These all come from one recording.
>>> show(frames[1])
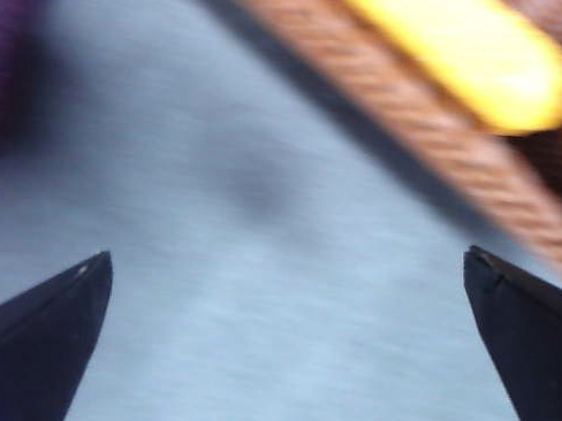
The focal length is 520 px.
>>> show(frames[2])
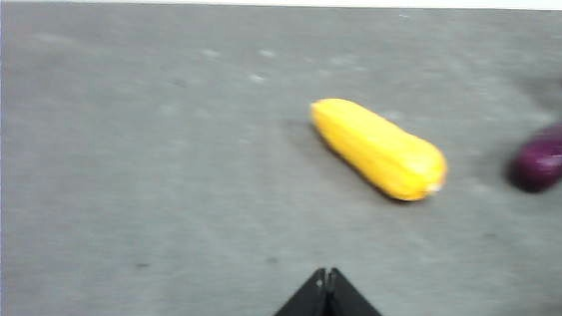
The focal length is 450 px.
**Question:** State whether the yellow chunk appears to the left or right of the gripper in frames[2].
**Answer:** Right

